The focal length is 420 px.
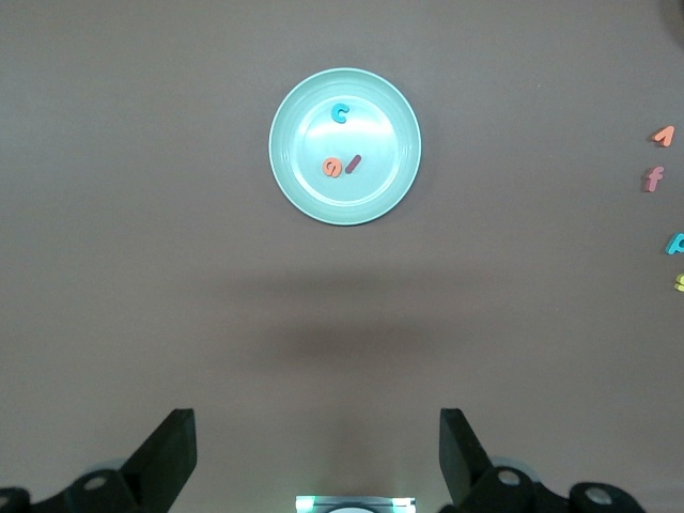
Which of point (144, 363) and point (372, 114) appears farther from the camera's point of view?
point (144, 363)

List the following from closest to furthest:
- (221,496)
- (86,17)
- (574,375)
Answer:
(86,17) → (574,375) → (221,496)

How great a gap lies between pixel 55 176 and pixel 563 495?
876 millimetres

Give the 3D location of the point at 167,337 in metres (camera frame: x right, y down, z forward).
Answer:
(-0.267, 0.114, 0.619)

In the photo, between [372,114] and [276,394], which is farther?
[276,394]

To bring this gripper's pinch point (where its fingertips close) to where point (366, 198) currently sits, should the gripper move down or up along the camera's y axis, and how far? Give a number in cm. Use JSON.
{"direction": "up", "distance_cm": 14.8}

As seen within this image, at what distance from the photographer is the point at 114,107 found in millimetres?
555

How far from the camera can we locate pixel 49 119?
56.0 centimetres

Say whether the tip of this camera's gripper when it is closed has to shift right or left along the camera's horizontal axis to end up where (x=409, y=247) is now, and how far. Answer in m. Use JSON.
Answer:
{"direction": "right", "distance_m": 0.101}

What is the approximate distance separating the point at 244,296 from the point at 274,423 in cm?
20.9

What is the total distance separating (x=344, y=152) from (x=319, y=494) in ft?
1.756

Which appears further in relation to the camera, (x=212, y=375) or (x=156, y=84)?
(x=212, y=375)

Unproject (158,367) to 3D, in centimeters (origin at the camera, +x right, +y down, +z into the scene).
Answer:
(-28.5, 16.2, 62.9)

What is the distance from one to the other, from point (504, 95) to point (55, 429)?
837mm

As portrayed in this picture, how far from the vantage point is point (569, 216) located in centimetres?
57.0

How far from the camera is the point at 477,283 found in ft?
1.942

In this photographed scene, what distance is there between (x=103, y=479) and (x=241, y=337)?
1.718 ft

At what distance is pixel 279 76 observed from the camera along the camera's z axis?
54.3 centimetres

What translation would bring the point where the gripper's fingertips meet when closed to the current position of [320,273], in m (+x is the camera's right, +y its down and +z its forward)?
(-0.026, -0.045, 0.429)

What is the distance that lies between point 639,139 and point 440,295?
0.336 m

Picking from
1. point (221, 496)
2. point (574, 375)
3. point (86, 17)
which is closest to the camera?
point (86, 17)

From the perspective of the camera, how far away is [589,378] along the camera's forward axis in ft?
2.023

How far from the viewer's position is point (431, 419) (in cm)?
63.4

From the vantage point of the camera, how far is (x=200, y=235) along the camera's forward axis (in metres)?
0.587

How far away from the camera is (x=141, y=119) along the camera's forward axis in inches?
21.94

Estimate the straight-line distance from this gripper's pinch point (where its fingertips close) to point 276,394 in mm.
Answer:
499

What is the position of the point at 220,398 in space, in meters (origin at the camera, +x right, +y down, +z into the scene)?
(-0.192, 0.211, 0.636)
